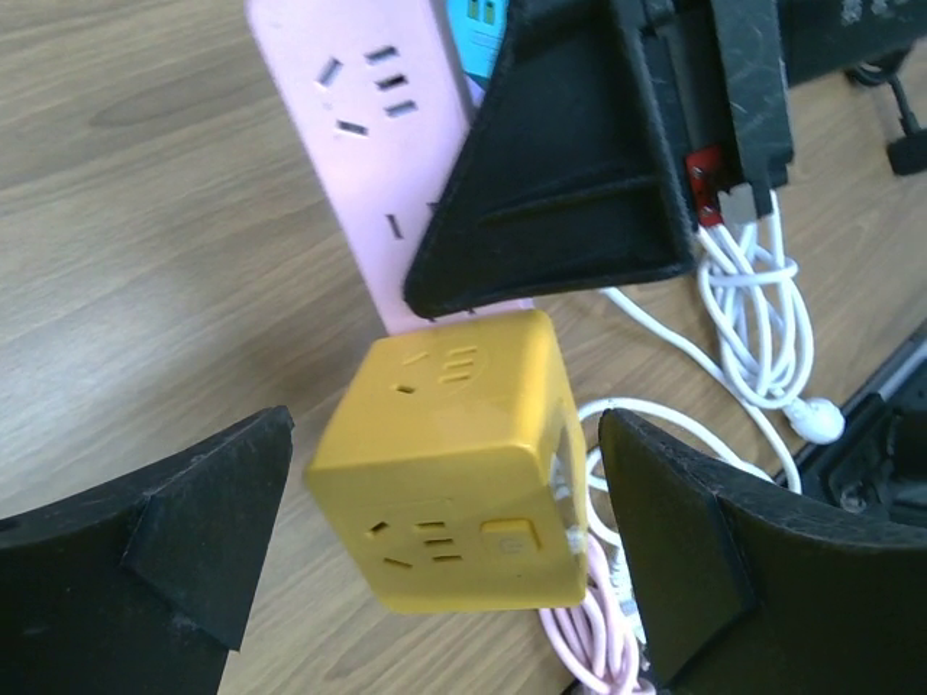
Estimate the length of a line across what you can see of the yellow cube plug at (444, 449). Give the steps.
Actual size ≈ 7.8 cm
Edges: (437, 327), (455, 612)
Size in the image = sqrt((455 - 437)^2 + (612 - 327)^2) = 286 px
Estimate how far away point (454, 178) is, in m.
0.137
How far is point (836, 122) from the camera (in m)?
0.479
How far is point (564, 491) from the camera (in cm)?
12.8
